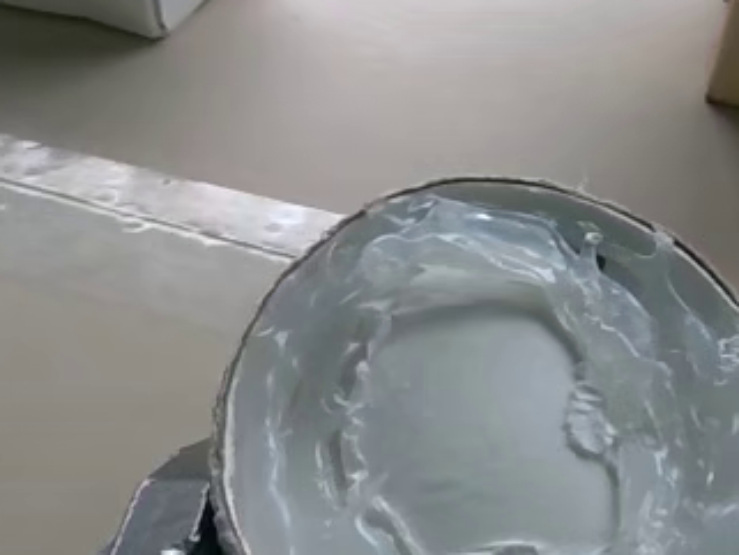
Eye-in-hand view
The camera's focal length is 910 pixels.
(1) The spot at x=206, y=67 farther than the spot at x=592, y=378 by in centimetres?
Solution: 26 cm behind.
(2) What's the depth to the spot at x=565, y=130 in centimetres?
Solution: That's 30 cm.
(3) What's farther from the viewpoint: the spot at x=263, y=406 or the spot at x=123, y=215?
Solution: That would be the spot at x=123, y=215.
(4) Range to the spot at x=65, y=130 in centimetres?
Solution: The spot at x=65, y=130 sits about 31 cm away.
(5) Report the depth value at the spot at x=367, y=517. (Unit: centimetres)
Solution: The spot at x=367, y=517 sits about 7 cm away.
